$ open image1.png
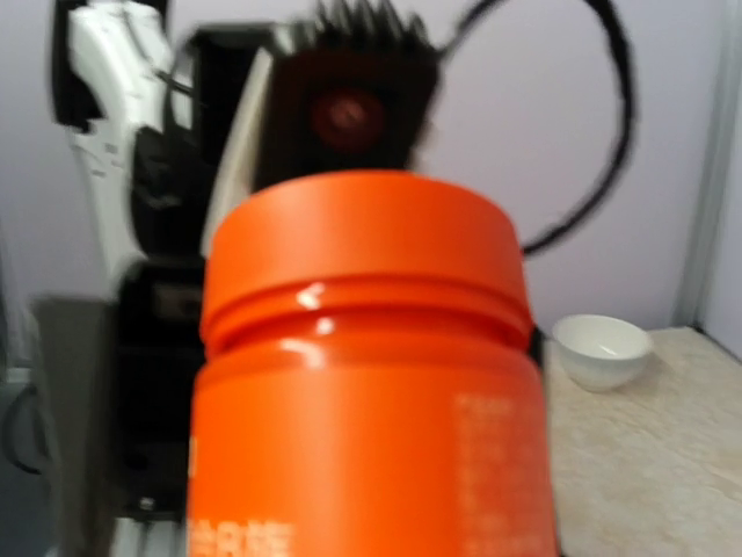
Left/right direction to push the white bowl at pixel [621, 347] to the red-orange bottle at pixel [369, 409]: left.
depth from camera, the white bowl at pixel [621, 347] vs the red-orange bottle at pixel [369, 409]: farther
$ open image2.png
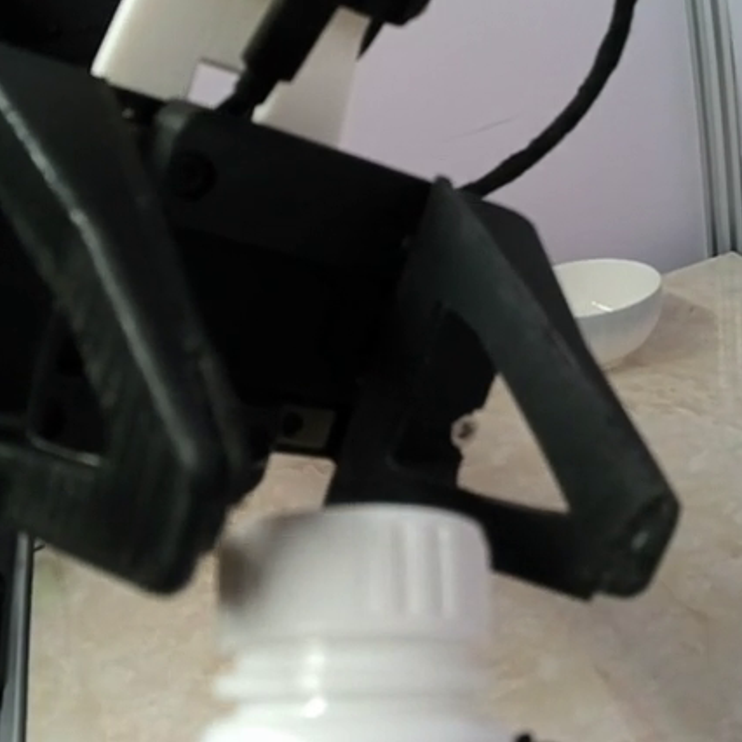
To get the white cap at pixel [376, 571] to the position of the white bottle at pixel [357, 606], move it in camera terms 2 mm left, 3 mm down and 2 mm back.
